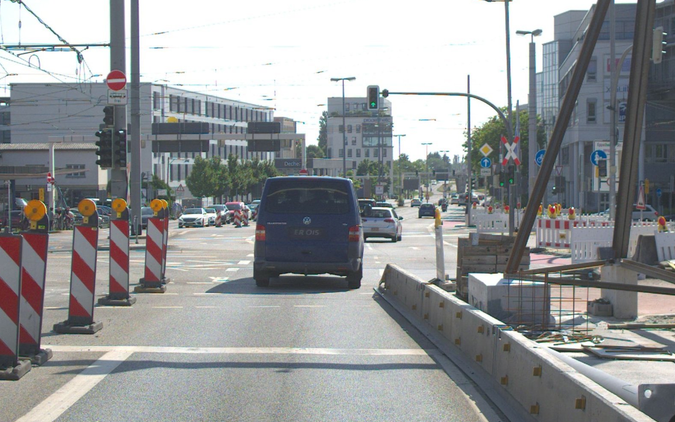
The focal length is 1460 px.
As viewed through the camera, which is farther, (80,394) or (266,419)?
(80,394)

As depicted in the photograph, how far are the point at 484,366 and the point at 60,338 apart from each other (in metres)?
5.19

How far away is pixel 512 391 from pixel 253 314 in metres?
8.63

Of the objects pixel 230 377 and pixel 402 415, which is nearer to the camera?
pixel 402 415

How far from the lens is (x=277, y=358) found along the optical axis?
14032mm

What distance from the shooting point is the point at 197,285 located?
2514 centimetres

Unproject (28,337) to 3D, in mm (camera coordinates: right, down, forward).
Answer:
(-2656, 1077, 12532)

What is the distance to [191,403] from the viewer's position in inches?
433

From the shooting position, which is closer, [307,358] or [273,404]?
[273,404]

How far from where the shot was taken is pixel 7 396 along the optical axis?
37.4ft

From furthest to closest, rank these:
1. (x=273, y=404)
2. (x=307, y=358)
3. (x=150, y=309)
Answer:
(x=150, y=309) > (x=307, y=358) > (x=273, y=404)

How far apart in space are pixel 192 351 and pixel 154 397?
3357mm

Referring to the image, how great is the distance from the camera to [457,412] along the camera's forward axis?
34.8 ft

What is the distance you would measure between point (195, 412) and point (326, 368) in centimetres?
302

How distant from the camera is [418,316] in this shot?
19.0m

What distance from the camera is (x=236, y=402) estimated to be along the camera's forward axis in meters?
10.9

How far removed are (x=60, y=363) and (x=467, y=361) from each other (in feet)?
12.4

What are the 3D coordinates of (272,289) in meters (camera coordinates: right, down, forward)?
(-1.08, 1.31, 24.44)

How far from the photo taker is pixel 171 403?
1102cm

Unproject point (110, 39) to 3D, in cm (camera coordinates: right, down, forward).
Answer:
(-648, -487, 4182)

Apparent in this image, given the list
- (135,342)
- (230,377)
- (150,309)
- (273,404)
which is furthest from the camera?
(150,309)

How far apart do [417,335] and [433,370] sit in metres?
3.33

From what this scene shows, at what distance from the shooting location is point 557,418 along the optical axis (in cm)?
891
